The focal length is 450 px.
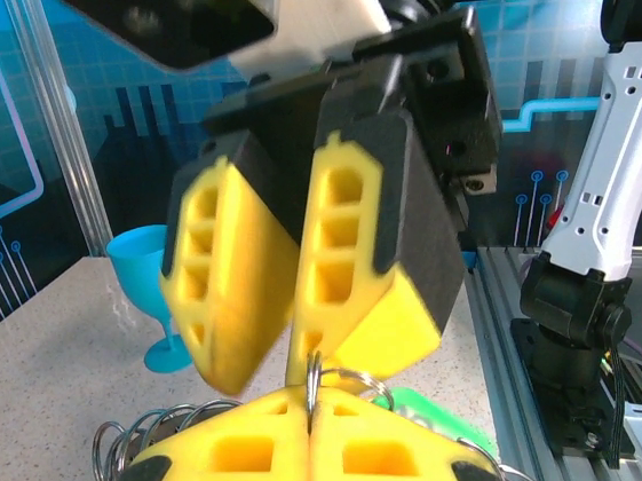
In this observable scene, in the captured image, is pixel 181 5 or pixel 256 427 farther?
pixel 181 5

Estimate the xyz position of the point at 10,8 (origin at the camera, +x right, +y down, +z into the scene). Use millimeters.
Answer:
(-491, -367, 688)

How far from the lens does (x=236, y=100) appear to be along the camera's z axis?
0.145 m

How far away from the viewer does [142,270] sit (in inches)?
18.63

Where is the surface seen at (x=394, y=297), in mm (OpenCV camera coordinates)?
(15, 12, 94)

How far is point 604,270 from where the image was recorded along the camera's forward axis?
390 mm

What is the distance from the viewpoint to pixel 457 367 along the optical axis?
0.521 metres

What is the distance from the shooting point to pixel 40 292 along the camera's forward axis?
0.735m

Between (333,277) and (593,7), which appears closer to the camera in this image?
(333,277)

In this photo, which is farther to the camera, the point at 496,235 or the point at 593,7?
the point at 496,235

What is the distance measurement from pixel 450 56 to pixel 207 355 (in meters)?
0.100

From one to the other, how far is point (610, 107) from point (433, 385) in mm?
319

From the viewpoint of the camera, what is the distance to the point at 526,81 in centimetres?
65.5

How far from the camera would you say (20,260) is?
28.15 inches

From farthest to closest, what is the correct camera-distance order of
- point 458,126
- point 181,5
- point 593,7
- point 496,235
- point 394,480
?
point 496,235
point 593,7
point 458,126
point 181,5
point 394,480

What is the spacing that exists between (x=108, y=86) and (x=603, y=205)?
0.751m

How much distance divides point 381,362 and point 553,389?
44.4 centimetres

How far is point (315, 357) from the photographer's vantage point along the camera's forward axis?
94 millimetres

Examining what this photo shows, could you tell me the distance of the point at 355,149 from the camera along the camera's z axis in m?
0.108

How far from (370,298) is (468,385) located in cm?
45.3

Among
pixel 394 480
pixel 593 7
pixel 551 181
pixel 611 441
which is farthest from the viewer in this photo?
pixel 551 181

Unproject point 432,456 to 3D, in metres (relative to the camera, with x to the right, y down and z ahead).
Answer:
(0.016, 0.032, 0.065)

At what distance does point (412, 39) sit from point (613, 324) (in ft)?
1.271
